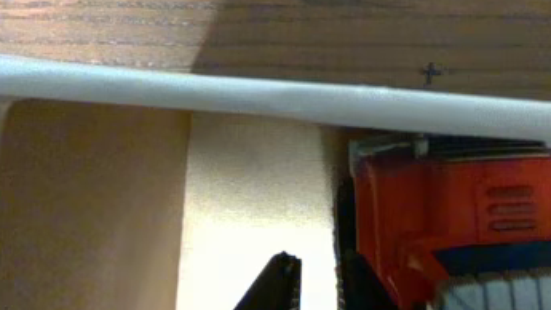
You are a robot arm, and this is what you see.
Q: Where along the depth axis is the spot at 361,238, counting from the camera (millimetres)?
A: 106
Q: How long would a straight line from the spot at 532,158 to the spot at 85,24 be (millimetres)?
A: 116
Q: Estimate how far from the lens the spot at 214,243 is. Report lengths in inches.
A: 6
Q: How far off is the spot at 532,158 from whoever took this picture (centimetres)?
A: 9
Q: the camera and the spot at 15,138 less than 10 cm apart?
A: Yep.
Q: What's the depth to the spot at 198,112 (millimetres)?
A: 141
